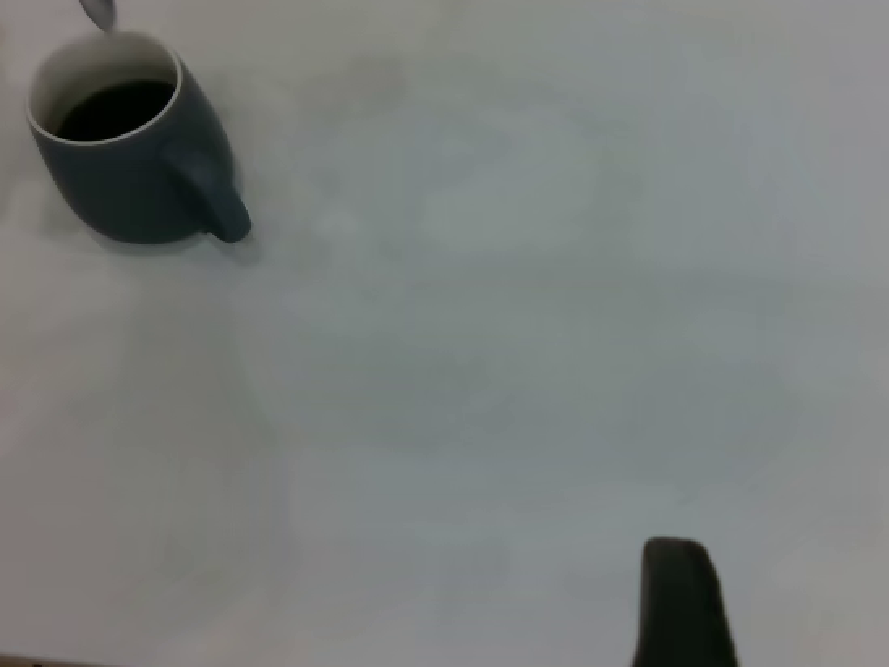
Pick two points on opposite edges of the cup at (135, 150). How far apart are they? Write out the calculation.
Real span ≈ 9.6 cm
Edges: (58, 189), (215, 111)
Span in pixels = sqrt((215 - 58)^2 + (189 - 111)^2) = 175 px
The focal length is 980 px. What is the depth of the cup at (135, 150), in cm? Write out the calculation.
Depth = focal length * real span / span in pixels = 980 * 9.6 / 175 = 53.8 cm
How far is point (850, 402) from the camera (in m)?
0.542
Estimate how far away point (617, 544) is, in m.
0.499
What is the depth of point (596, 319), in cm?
56.4
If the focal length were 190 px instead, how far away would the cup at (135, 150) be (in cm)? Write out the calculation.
Depth = focal length * real span / span in pixels = 190 * 9.6 / 175 = 10.4 cm
